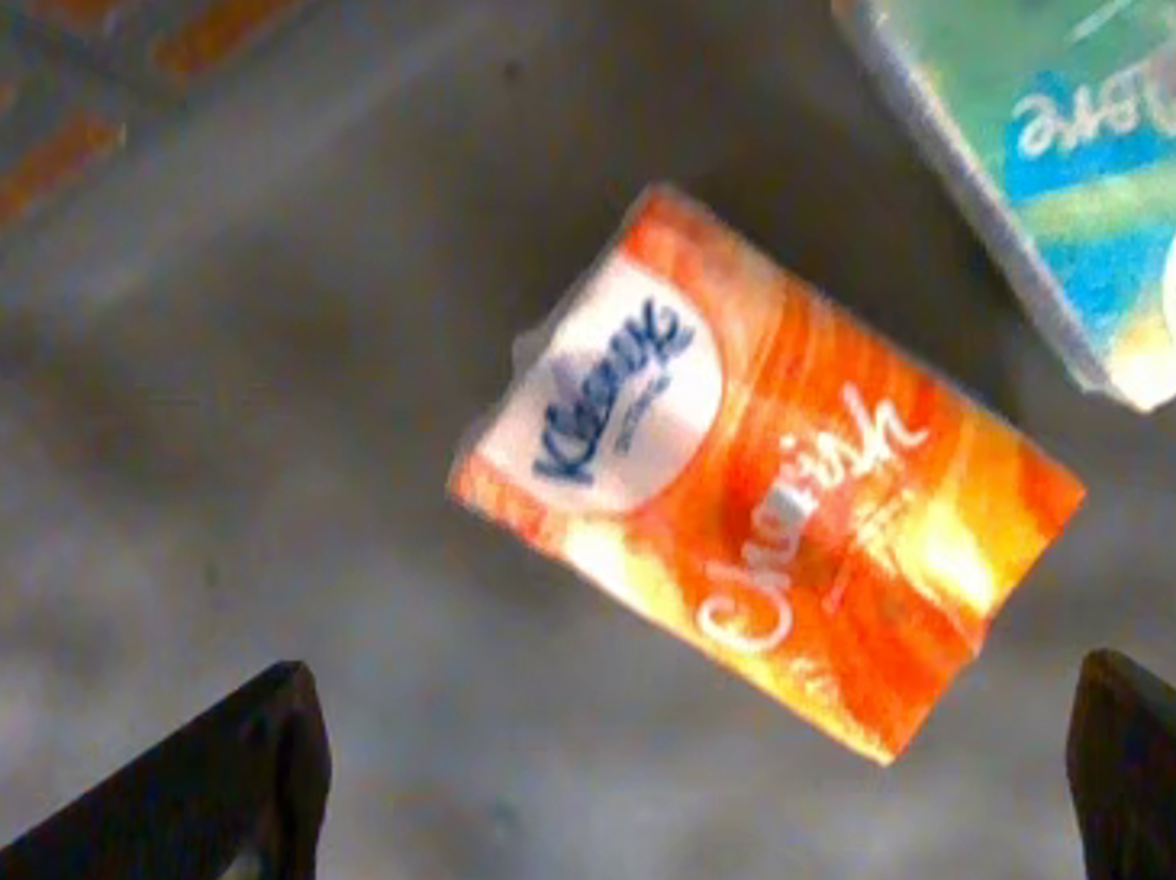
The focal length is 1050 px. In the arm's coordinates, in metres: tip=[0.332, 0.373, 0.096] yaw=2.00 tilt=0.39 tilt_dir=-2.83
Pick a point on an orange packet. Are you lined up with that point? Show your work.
Orange packet: pixel (726, 456)
Going straight down, the gripper lands at: (679, 577)
Gap right in the picture ≈ 0.005 m
Gap up in the picture ≈ 0.016 m
Picture right, in the arm's axes = (cos(yaw), sin(yaw)) = (cos(2.00), sin(2.00)) = (-0.416, 0.909)
Picture up, in the arm's axes = (-sin(yaw), cos(yaw)) = (-0.909, -0.416)
Move = gap right × picture right + gap up × picture up = 0.005 × (-0.416, 0.909) + 0.016 × (-0.909, -0.416) = (-0.017, -0.002) m
Target = tip + move = (0.332, 0.373) + (-0.017, -0.002) = (0.315, 0.371) m
Distance to move = √((-0.017)² + (-0.002)²) = 0.017 m
Lined up (within 0.02 m)? 0.017 < 0.02, so yes
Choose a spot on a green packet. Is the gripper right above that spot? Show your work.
Green packet: pixel (1164, 136)
Going straight down, the gripper lands at: (679, 577)
Gap right in the picture ≈ 0.064 m
Gap up in the picture ≈ 0.059 m
Picture right, in the arm's axes = (cos(yaw), sin(yaw)) = (cos(2.00), sin(2.00)) = (-0.416, 0.909)
Picture up, in the arm's axes = (-sin(yaw), cos(yaw)) = (-0.909, -0.416)
Move = gap right × picture right + gap up × picture up = 0.064 × (-0.416, 0.909) + 0.059 × (-0.909, -0.416) = (-0.080, 0.034) m
Target = tip + move = (0.332, 0.373) + (-0.080, 0.034) = (0.252, 0.407) m
Distance to move = √((-0.080)² + 0.034²) = 0.087 m
Lined up (within 0.02 m)? 0.087 ≥ 0.02, so no
